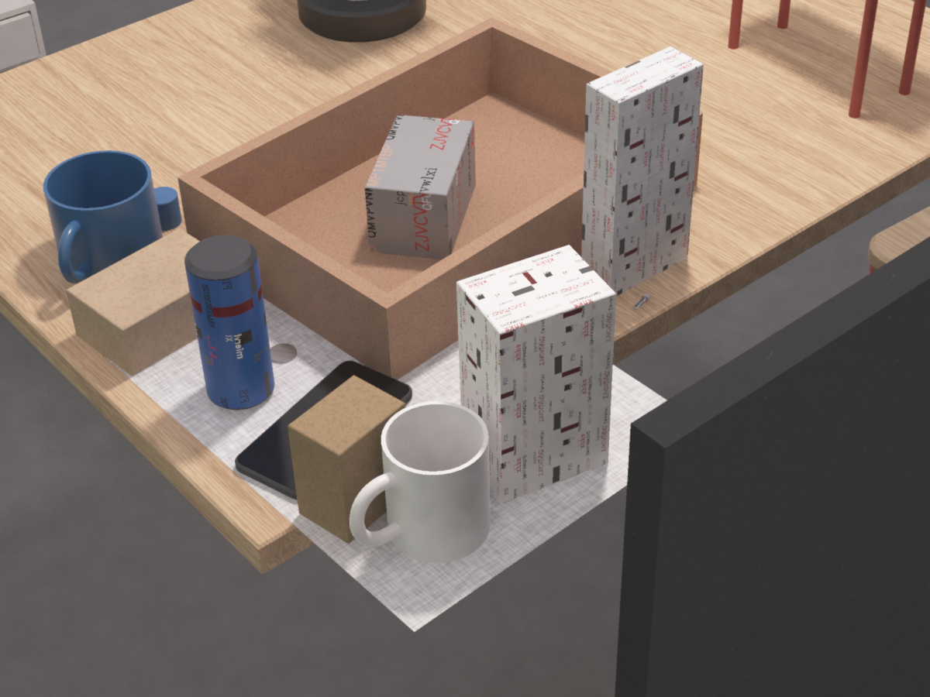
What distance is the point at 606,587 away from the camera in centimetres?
227.2

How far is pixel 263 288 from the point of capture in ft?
4.34

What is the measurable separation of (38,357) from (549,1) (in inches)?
52.47

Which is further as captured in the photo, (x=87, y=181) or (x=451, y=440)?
(x=87, y=181)

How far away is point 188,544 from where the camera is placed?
235.5 centimetres

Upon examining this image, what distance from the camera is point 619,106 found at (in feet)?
3.93

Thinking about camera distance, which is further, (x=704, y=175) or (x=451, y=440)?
(x=704, y=175)

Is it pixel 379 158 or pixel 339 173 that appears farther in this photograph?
pixel 339 173

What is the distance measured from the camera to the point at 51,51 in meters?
3.51

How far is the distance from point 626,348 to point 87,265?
0.46m

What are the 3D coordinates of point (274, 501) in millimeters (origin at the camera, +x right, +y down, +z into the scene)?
(-138, 111, 1147)

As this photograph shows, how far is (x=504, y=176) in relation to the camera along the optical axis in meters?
1.46

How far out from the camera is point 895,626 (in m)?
0.92

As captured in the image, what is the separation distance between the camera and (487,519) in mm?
1104

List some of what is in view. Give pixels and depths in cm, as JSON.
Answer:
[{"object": "box", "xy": [340, 454], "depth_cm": 105.8}]

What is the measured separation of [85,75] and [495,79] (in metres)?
0.42

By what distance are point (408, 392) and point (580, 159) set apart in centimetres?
36.3

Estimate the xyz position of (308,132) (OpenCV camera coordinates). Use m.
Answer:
(-0.139, -0.193, 1.409)
